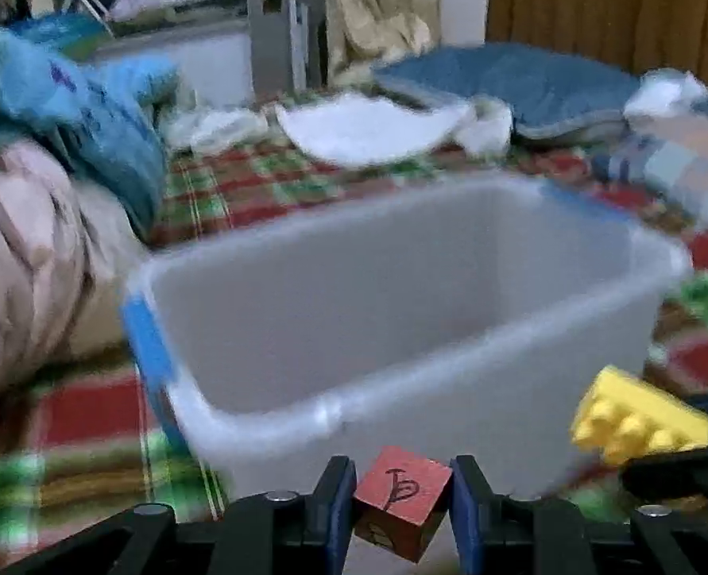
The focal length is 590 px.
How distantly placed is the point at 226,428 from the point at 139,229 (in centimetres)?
48.1

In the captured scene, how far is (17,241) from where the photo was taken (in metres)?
0.418

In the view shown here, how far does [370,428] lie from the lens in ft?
0.712

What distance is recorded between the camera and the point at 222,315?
0.353 metres

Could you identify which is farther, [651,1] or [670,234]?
[651,1]

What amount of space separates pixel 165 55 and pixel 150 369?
2.014 m

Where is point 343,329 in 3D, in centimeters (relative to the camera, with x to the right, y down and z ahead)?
(-0.7, 2.9, 40.0)

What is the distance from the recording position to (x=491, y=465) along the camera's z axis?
27.5 centimetres

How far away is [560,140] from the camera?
0.931m

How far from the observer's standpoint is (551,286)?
1.297ft

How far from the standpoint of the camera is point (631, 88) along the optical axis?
0.984 metres

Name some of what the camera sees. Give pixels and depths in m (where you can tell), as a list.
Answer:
- red cube (404, 501): 0.127 m
- container (275, 408)

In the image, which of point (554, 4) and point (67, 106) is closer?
point (67, 106)

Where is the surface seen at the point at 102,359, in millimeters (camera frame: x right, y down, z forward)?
(-225, 60, 491)

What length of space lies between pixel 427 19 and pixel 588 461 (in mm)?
2060

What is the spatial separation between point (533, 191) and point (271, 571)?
35.8 cm

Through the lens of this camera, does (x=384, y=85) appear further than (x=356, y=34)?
No

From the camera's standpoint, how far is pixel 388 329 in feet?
1.369
